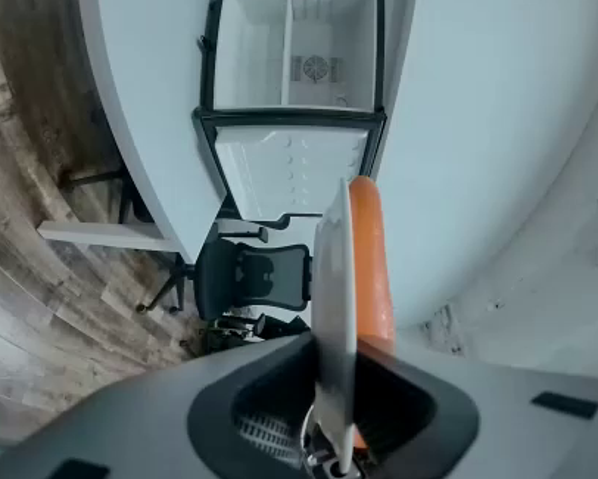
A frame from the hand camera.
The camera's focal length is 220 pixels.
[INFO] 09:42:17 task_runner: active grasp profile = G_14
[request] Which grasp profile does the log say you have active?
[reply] The log says my active grasp profile is G_14.
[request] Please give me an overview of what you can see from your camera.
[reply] I can see a long orange object and a thin white plate-like object held up close by my gripper. Beyond them are an open, empty-looking fridge compartment and a dark office chair. There are also pale surfaces and a wood-patterned floor.
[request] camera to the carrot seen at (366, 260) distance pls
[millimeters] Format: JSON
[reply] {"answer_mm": 120}
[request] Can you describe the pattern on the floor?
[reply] The floor has a wood-plank pattern in mixed brown and greyish tones.
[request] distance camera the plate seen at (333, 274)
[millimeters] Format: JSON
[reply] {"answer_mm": 104}
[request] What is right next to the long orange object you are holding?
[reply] A thin white plate-like object
